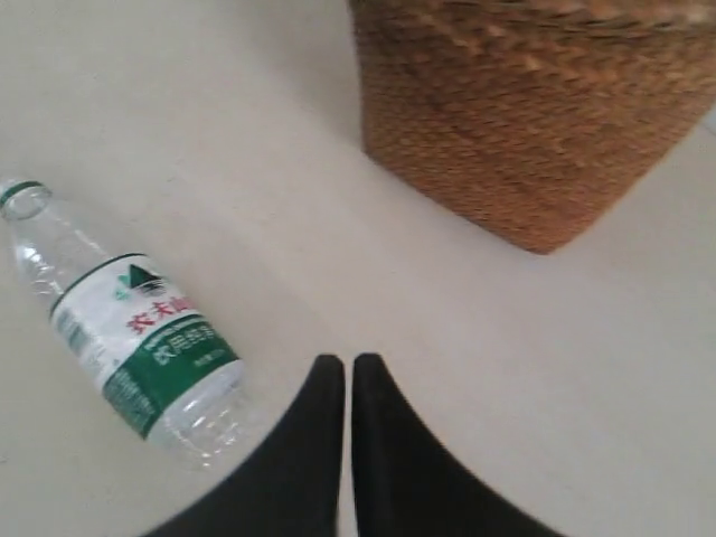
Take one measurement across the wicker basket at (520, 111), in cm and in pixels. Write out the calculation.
Real span ≈ 18.4 cm
Opposite edges: (364, 126), (691, 126)
Span in pixels = 691 - 364 = 327 px
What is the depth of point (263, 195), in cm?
39.9
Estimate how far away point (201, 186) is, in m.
0.400
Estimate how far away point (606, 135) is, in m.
0.256
